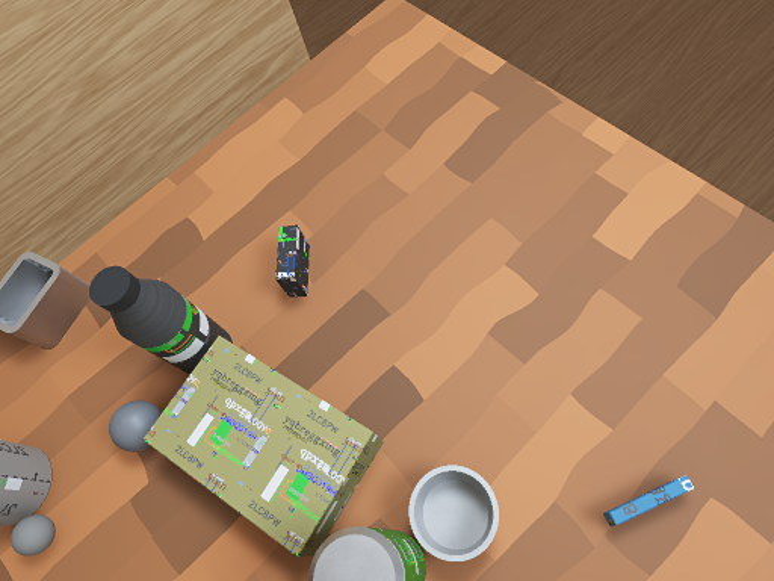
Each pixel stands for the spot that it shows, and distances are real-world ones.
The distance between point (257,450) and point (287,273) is 15.2 cm.
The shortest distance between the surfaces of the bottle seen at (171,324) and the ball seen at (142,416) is 3.6 cm.
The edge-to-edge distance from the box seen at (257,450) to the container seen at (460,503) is 4.5 cm.
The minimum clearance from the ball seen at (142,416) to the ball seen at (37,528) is 7.9 cm.
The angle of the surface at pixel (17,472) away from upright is 0 deg.
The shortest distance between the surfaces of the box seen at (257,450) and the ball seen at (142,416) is 0.8 cm.
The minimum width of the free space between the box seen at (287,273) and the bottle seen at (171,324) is 6.5 cm.
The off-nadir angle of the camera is 26 deg.
